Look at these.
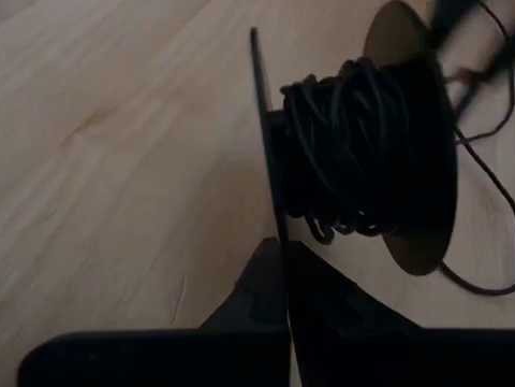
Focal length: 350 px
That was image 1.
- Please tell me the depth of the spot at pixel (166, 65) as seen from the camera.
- around 5.3 inches
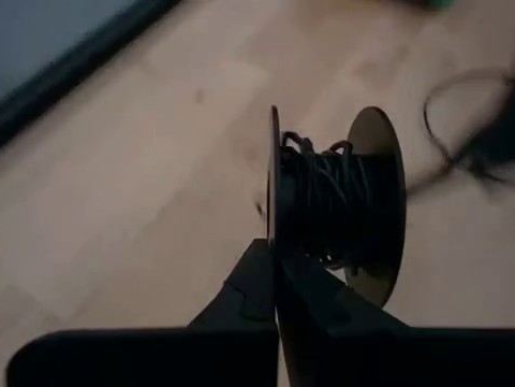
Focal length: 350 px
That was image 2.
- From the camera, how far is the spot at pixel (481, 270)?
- around 8.7 inches
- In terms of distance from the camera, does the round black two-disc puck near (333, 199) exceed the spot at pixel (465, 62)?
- no
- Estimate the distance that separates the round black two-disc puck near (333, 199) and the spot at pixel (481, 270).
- around 6.4 inches
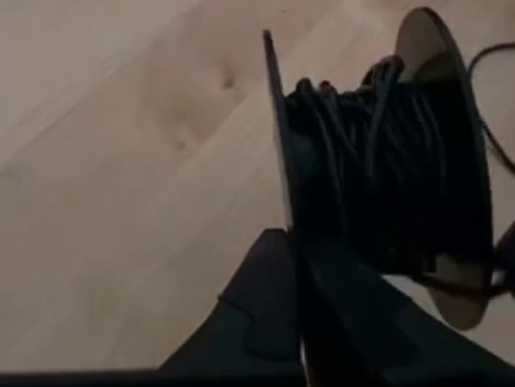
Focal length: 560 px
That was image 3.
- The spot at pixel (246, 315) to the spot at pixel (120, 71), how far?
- around 6.2 inches
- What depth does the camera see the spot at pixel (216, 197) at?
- around 7.7 inches
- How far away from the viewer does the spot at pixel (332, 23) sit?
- around 9.9 inches
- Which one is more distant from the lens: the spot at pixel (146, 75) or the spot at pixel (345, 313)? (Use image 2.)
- the spot at pixel (146, 75)
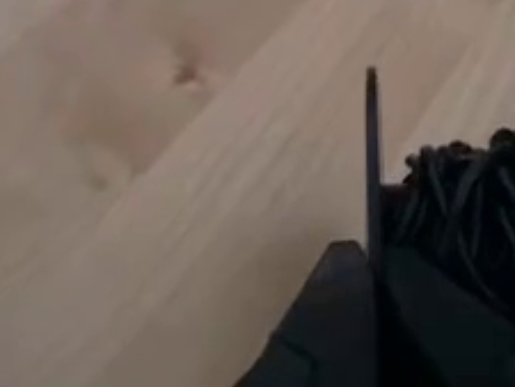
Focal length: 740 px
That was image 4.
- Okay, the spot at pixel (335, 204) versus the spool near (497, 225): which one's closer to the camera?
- the spool near (497, 225)
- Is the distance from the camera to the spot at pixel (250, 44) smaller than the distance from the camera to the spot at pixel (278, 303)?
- no
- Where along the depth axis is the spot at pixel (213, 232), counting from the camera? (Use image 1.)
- around 4.5 inches
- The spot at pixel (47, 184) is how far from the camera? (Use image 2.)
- around 9.2 inches
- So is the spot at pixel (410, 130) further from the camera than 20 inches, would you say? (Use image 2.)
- no
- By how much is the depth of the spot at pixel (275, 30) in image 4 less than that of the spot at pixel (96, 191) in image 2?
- 1.6 inches
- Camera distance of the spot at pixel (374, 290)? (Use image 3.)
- around 3.1 inches
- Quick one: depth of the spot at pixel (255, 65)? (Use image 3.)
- around 8.9 inches
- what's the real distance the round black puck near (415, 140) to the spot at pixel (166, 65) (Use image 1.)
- around 3.9 inches
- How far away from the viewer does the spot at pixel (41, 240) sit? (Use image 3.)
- around 6.8 inches
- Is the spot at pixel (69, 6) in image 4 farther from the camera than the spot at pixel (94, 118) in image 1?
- yes
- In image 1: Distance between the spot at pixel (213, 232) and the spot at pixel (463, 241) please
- around 4.6 inches
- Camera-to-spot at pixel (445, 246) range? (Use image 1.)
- around 3.2 inches
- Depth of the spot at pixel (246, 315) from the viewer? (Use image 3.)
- around 2.8 inches
